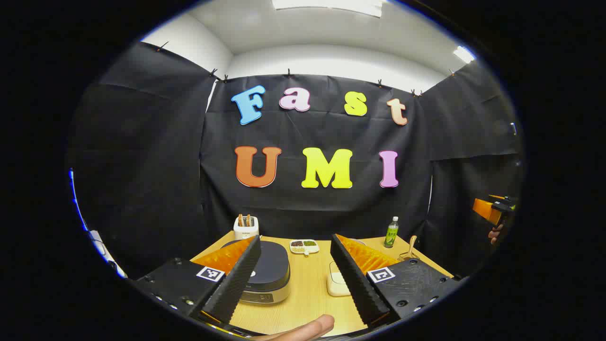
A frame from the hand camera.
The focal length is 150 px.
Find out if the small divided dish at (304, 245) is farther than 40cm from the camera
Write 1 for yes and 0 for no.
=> 1
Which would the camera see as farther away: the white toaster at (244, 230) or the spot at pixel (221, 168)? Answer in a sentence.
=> The spot at pixel (221, 168) is farther.
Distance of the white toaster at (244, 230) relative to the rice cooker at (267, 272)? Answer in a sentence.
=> My estimate is 38.8cm.
